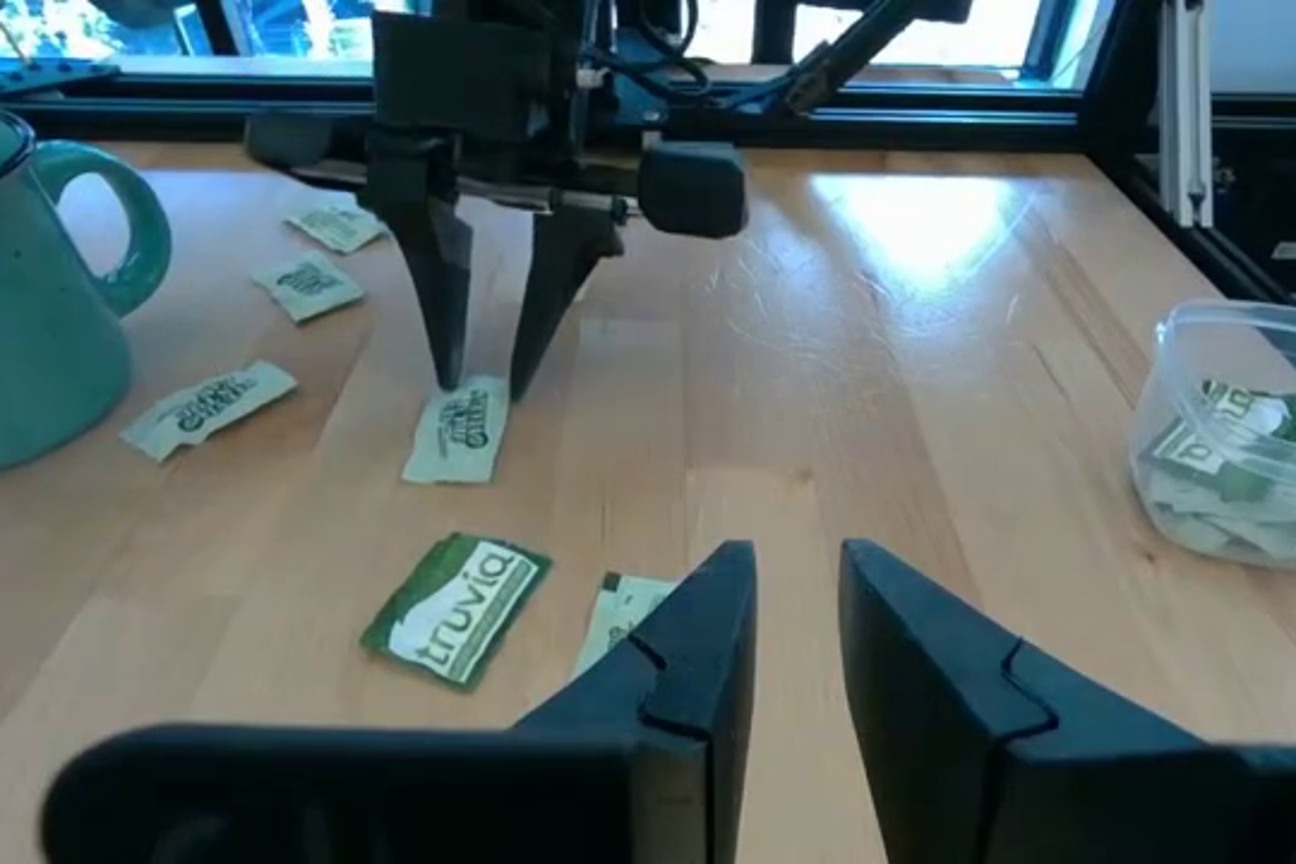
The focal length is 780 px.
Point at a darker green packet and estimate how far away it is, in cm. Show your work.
Location: (454, 606)
Edge pixels: (413, 667), (496, 540)
Span in pixels = sqrt((496 - 413)**2 + (667 - 540)**2) = 152 px
Actual span ~ 4.7 cm
Distance from the camera = focal length * actual span / span in pixels = 780 * 4.7 / 152 = 24.1 cm
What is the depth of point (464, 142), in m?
0.285
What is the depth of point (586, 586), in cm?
24.7
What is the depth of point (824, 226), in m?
0.438
